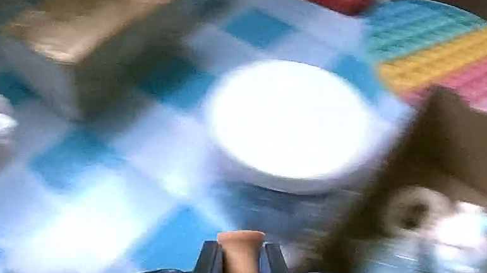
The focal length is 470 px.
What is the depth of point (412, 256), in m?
0.258
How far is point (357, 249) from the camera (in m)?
0.270
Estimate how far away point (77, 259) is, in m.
0.271
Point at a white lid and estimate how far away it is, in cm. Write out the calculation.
Pixel: (290, 127)
Endpoints: (206, 113), (371, 140)
Size in pixels = sqrt((371 - 206)^2 + (140 - 113)^2) = 167 px
Actual size: about 9.6 cm
Depth = focal length * actual size / size in pixels = 470 * 9.6 / 167 = 27.0 cm
